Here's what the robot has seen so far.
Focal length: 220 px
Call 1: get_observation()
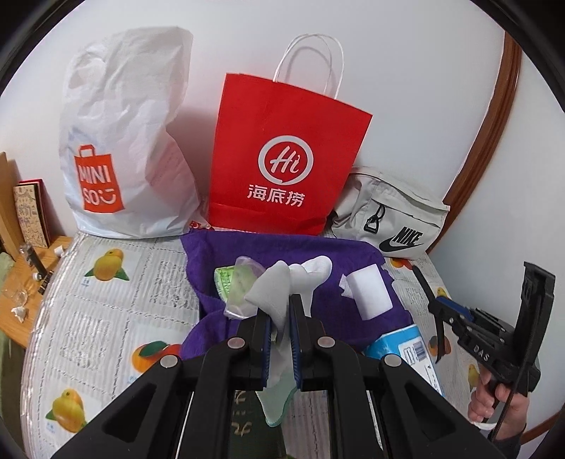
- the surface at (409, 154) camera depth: 459 mm
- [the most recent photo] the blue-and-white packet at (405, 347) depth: 243 mm
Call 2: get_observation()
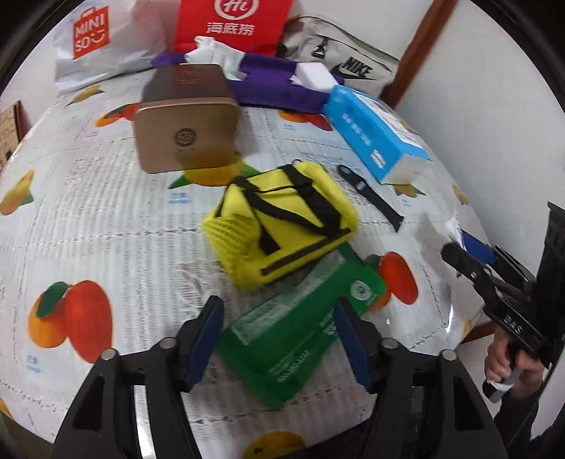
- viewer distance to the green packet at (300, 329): 123 mm
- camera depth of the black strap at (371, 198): 210 mm
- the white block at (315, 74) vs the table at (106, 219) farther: The white block
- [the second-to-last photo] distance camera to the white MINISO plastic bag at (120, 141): 180 mm
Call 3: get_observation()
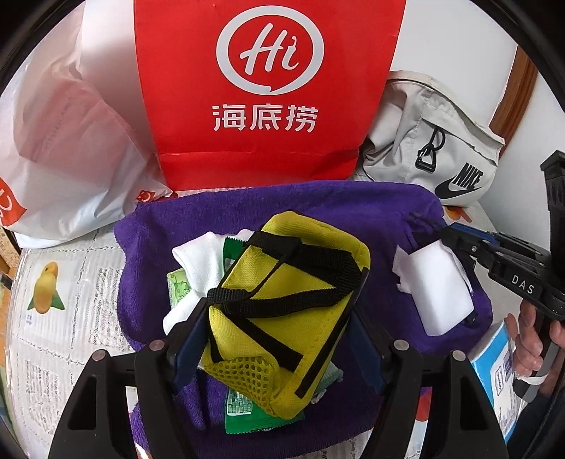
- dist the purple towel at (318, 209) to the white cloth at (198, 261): 147 mm
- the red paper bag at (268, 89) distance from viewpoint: 147 mm
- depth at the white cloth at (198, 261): 108 mm
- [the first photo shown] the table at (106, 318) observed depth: 212 mm
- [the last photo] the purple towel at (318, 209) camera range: 220 mm
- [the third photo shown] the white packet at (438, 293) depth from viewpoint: 146 mm
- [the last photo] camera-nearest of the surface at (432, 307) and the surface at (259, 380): The surface at (259, 380)
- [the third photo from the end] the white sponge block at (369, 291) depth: 313 mm
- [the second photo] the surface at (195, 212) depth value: 146 mm
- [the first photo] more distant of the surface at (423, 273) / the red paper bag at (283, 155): The surface at (423, 273)
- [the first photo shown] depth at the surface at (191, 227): 361 mm
